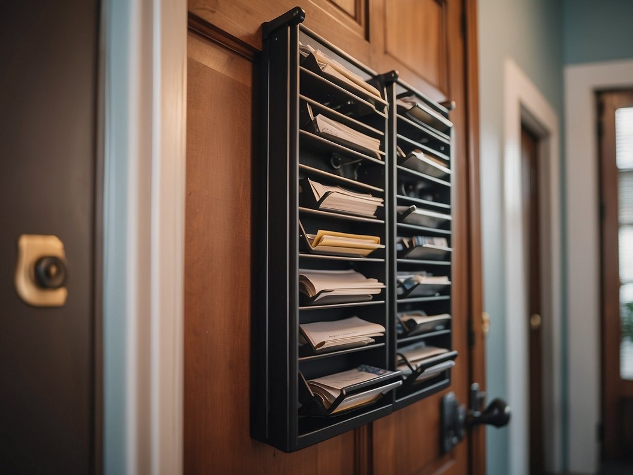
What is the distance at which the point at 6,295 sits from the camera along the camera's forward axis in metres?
0.50

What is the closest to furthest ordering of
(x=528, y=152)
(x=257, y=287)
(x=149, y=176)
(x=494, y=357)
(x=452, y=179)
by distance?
1. (x=149, y=176)
2. (x=257, y=287)
3. (x=452, y=179)
4. (x=494, y=357)
5. (x=528, y=152)

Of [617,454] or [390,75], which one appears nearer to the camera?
[390,75]

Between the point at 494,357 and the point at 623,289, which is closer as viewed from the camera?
the point at 494,357

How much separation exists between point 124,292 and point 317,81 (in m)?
0.42

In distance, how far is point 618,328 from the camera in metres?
2.84

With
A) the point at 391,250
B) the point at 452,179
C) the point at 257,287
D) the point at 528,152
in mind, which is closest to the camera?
the point at 257,287

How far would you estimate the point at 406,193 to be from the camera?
110 centimetres

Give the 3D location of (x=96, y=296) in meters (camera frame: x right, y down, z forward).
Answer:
(-0.25, 0.07, 0.57)

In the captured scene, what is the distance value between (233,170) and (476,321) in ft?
3.25

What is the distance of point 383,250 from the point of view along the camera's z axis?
91cm

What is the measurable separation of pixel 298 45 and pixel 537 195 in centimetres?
239

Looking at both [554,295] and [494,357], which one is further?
[554,295]

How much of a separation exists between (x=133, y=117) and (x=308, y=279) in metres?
0.33

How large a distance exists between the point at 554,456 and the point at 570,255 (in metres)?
1.12

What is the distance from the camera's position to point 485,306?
161cm

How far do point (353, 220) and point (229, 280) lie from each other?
0.75ft

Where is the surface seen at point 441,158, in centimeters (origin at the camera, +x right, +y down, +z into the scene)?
(29, -18, 115)

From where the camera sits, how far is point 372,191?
89cm

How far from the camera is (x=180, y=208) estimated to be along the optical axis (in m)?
0.62

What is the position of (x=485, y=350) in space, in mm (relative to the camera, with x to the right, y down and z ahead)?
(541, 360, 1584)

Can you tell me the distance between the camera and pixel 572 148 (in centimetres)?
288

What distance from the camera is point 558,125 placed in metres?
2.81
